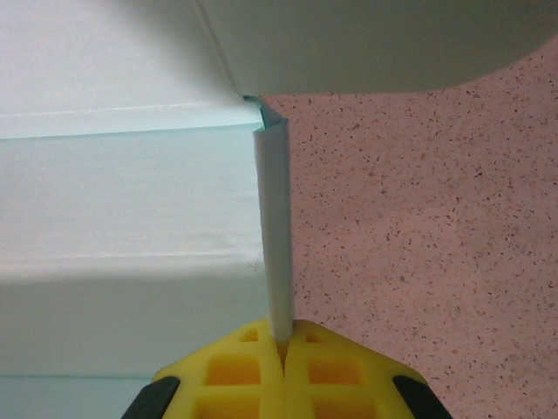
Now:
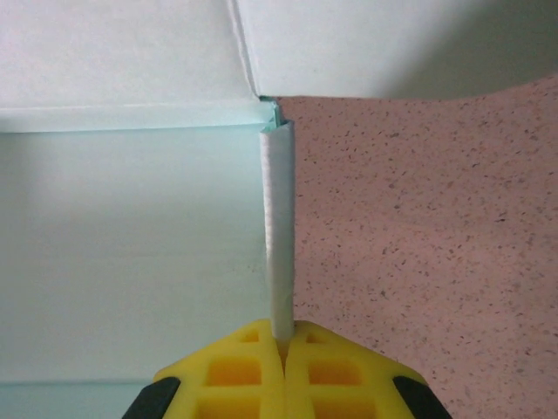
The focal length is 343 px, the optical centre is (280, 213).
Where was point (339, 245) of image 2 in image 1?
[342, 247]
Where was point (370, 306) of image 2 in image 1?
[395, 296]
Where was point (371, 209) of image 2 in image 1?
[361, 202]
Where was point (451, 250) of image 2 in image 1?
[448, 216]
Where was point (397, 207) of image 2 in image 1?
[383, 192]
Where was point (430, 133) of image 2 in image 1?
[387, 116]
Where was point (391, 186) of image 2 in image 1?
[370, 174]
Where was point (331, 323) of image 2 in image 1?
[364, 327]
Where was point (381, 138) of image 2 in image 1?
[344, 133]
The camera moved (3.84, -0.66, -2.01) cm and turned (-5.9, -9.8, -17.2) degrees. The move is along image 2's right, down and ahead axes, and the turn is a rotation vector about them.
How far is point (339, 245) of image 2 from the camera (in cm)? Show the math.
Match in image 1: (342, 247)
Lens distortion: small
Without the rotation = (342, 247) rotated by (5.9, 9.8, 17.2) degrees = (395, 239)
Disparity in x = 395 - 339 = 56 px
Pixels from centre = 395 - 280 = 115 px
Depth = (focal length · move right - pixels from centre · move ahead) / disparity = (343 · 3.84 - 115 · (-2.01)) / 56 = (1317.12 - (-231.15)) / 56 = 1548.27 / 56 = 27.6 cm
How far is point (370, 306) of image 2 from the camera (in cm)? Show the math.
Match in image 1: (395, 296)
Lens distortion: small
Without the rotation = (395, 296) rotated by (5.9, 9.8, 17.2) degrees = (433, 304)
Disparity in x = 433 - 370 = 63 px
Pixels from centre = 433 - 280 = 153 px
Depth = (focal length · move right - pixels from centre · move ahead) / disparity = (343 · 3.84 - 153 · (-2.01)) / 63 = (1317.12 - (-307.53)) / 63 = 1624.65 / 63 = 25.8 cm
